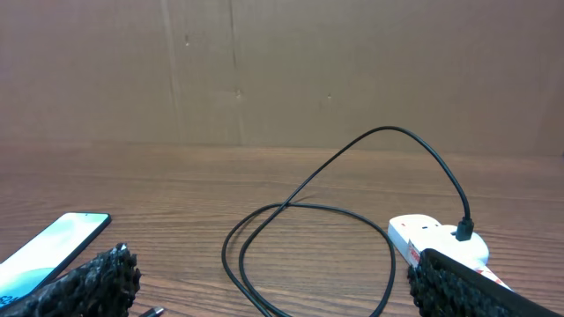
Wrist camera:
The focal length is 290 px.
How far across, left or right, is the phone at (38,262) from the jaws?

left by 28.4 cm

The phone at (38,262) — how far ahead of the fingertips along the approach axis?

17.7 cm

